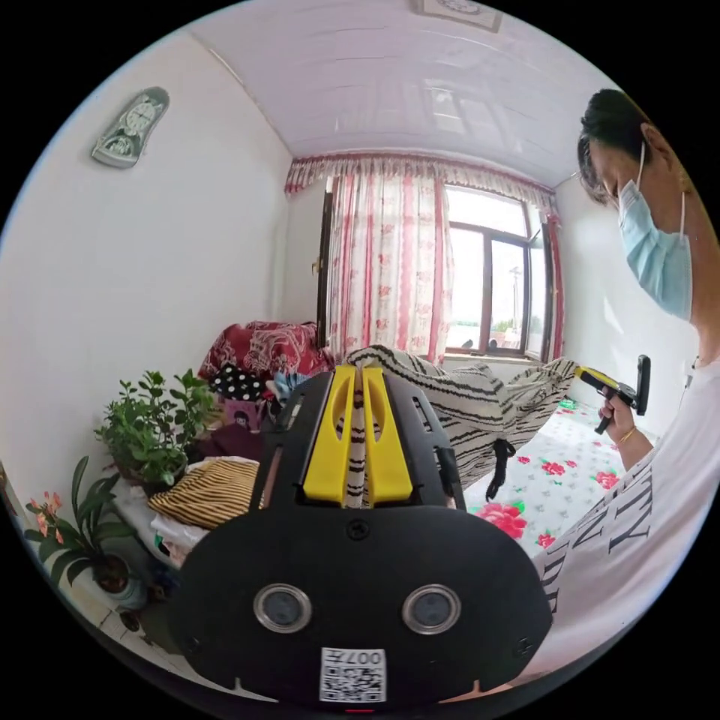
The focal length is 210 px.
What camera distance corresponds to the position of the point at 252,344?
1.377 meters

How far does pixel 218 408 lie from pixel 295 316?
1331mm

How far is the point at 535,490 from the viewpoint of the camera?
0.675m

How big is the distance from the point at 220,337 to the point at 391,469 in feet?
5.757

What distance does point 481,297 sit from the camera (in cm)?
227.5

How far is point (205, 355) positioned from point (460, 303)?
2.628m

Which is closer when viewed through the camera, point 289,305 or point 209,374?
point 209,374

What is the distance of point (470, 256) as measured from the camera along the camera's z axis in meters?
2.186

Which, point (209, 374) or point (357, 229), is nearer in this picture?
point (209, 374)

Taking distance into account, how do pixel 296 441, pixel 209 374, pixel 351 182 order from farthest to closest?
pixel 351 182, pixel 209 374, pixel 296 441

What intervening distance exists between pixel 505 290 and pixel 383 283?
5.246 ft

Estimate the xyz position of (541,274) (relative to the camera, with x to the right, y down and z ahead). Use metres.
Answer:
(2.116, -1.087, 1.825)

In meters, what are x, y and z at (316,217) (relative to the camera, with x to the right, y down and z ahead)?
(-0.530, -1.661, 2.002)

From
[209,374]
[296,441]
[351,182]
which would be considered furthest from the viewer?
[351,182]

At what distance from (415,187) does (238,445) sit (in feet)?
9.358

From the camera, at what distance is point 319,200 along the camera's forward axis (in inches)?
77.15

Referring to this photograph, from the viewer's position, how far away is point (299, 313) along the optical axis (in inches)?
85.77

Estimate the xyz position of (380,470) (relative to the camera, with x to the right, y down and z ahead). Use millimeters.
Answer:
(6, 36, 67)

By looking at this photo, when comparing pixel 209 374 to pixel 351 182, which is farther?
pixel 351 182

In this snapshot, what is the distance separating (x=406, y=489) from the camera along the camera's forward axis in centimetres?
6.1

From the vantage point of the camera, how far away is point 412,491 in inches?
2.44

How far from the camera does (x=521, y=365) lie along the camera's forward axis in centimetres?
210.6

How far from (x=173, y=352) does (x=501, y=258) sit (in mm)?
3419
